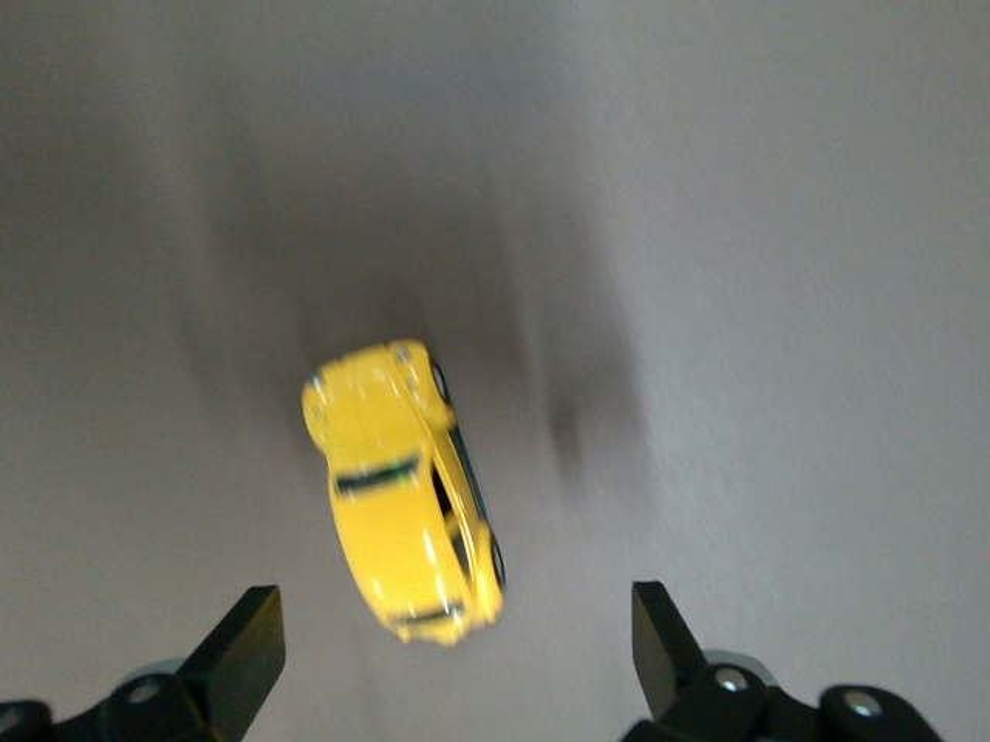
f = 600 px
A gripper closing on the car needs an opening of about 4.7 cm.
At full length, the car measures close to 9.8 cm.
